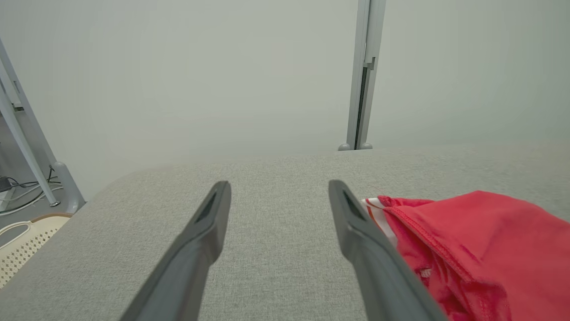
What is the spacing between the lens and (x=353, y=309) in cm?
20.1

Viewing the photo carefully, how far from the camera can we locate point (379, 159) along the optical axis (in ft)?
1.448

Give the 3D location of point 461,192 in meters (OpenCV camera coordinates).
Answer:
(0.251, 0.045, 0.339)

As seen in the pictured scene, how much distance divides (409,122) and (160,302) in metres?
0.885

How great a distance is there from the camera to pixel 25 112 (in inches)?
30.80

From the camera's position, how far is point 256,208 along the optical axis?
32.4cm

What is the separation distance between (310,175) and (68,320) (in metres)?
0.329

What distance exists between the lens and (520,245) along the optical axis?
0.193 m

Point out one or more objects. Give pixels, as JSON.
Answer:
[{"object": "cream perforated basket", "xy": [9, 250]}]

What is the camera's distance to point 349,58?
71.7 centimetres

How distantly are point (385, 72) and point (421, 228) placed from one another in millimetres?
651

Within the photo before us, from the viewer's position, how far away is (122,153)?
0.803 meters

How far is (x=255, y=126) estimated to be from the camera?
0.789 meters

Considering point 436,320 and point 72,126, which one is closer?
point 436,320

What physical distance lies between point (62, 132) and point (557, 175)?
121.8cm

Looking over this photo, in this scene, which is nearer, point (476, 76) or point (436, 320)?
point (436, 320)

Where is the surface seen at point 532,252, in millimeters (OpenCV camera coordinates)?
(206, 76, 189)

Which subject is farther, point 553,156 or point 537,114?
point 537,114
